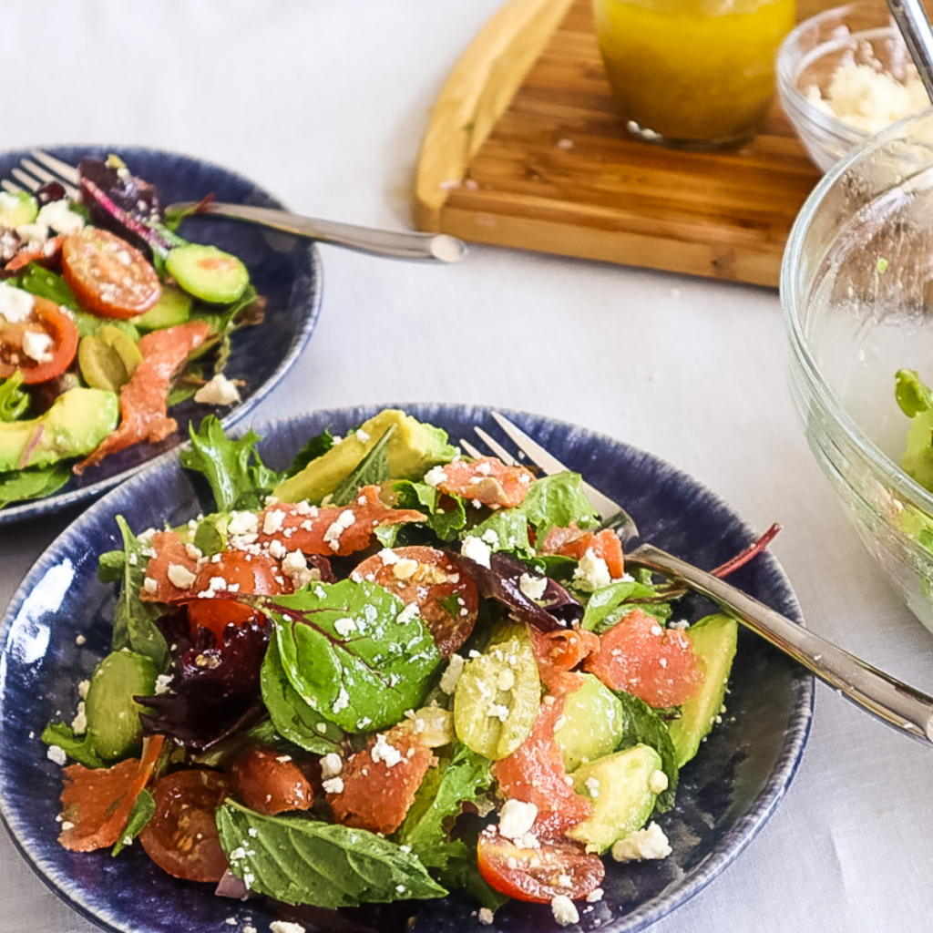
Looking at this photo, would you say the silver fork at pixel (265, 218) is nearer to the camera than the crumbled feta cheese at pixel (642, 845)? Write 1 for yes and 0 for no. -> 0
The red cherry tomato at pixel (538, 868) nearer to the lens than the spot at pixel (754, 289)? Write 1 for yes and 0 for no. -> 1
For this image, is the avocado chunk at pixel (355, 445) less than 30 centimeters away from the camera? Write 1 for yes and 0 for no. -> 0
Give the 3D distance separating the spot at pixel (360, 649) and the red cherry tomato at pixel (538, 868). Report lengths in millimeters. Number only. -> 75
